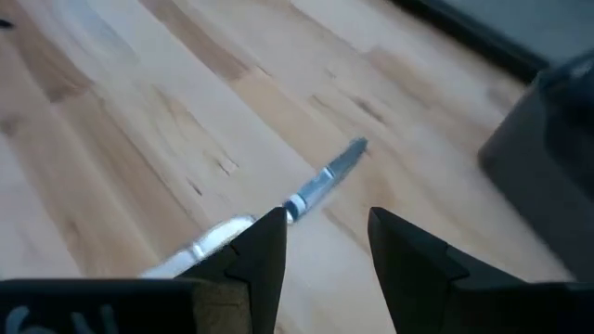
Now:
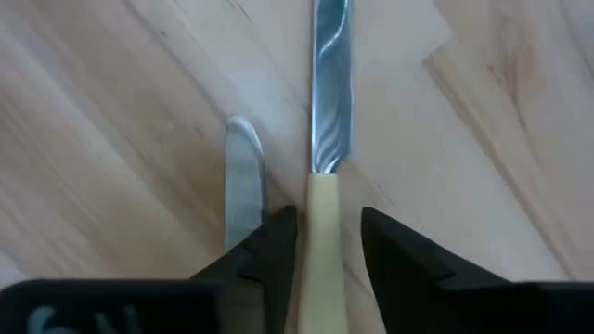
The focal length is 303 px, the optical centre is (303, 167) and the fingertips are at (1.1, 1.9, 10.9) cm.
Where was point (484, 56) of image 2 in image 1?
[358, 200]
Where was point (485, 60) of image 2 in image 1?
[359, 202]
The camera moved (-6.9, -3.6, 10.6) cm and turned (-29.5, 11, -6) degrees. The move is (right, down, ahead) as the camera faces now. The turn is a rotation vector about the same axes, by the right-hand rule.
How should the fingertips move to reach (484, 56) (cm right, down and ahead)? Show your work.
Same point in image 1: (358, 200)
Lens distortion: small
Without the rotation = (358, 200) rotated by (29.5, -11, 6) degrees = (305, 40)
Parallax in x = 305 − 484 = -179 px
Pixels from centre = 305 − 303 = 2 px
Depth = (focal length × move right − pixels from centre × move ahead) ÷ parallax = (303 × (-6.9) − 2 × 10.6) ÷ (-179) = (-2090.7 − 21.2) ÷ (-179) = -2111.9 ÷ (-179) = 11.8 cm
Right of the camera = (x − centre x) × depth ÷ focal length = (484 − 303) × 11.8 ÷ 303 = 7.0 cm
Down from the camera = (y − centre y) × depth ÷ focal length = (56 − 167) × 11.8 ÷ 303 = -4.3 cm
Offset = (right, down, depth) − fingertips = (7.0, -4.3, 11.8) − (1.1, 1.9, 10.9) = (5.9, -6.2, 0.9) cm
Between the fingers? no
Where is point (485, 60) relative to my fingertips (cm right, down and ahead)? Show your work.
Same point in image 1: (359, 202)
Lens distortion: small
Without the rotation = (359, 202) rotated by (29.5, -11, 6) degrees = (305, 43)
Parallax in x = 305 − 485 = -180 px
Pixels from centre = 305 − 303 = 2 px
Depth = (focal length × move right − pixels from centre × move ahead) ÷ parallax = (303 × (-6.9) − 2 × 10.6) ÷ (-180) = (-2090.7 − 21.2) ÷ (-180) = -2111.9 ÷ (-180) = 11.7 cm
Right of the camera = (x − centre x) × depth ÷ focal length = (485 − 303) × 11.7 ÷ 303 = 7.0 cm
Down from the camera = (y − centre y) × depth ÷ focal length = (60 − 167) × 11.7 ÷ 303 = -4.1 cm
Offset = (right, down, depth) − fingertips = (7.0, -4.1, 11.7) − (1.1, 1.9, 10.9) = (5.9, -6.0, 0.8) cm
Between the fingers? no
